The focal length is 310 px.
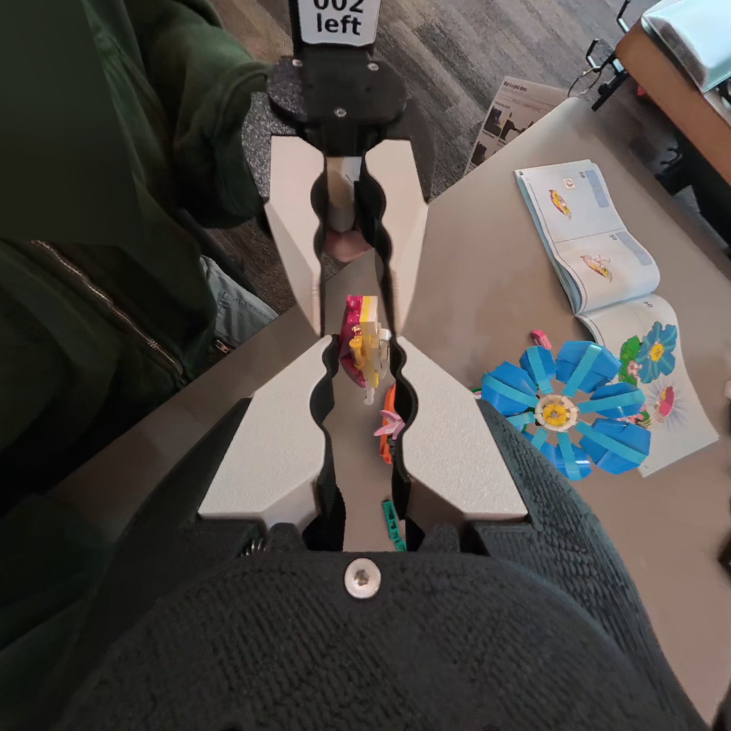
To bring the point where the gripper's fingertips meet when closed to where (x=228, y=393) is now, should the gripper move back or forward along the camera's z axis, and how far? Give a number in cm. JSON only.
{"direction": "forward", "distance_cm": 11.4}

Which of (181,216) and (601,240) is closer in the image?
(181,216)

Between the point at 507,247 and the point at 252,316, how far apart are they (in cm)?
33.4

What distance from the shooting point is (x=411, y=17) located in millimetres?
1350

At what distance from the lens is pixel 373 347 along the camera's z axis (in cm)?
13.2

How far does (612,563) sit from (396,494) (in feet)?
0.14

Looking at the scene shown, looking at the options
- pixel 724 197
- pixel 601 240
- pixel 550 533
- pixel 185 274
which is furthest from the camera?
pixel 724 197

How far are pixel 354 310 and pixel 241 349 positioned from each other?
183mm

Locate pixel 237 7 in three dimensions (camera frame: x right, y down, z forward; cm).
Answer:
(-48.5, -135.4, 116.1)

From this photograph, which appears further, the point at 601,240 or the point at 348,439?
the point at 601,240

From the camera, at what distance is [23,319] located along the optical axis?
6.23 inches

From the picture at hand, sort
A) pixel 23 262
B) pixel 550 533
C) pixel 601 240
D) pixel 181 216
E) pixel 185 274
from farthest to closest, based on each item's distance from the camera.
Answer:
pixel 601 240
pixel 181 216
pixel 185 274
pixel 23 262
pixel 550 533

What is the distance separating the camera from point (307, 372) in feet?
0.35

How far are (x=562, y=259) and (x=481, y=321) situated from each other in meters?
0.13

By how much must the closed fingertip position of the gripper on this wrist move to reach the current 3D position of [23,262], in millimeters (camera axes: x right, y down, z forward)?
(-173, -39, 3)

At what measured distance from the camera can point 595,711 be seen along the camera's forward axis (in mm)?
38

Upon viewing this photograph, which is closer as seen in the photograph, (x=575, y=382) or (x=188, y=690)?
(x=188, y=690)

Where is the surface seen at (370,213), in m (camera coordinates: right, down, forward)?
(0.003, -0.082, 0.166)

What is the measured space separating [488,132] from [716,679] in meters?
1.17

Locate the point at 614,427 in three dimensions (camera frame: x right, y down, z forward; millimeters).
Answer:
(180, 45, 222)

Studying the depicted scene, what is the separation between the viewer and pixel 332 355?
12.2 centimetres

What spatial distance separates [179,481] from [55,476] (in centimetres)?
27.7

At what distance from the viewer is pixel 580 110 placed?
1.411 feet

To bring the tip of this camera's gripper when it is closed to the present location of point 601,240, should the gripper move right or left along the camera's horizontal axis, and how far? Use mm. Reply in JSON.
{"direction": "right", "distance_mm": 295}

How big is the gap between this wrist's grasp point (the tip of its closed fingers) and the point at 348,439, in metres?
0.15

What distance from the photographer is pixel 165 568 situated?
5.5cm

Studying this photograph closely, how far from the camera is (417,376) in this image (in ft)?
0.34
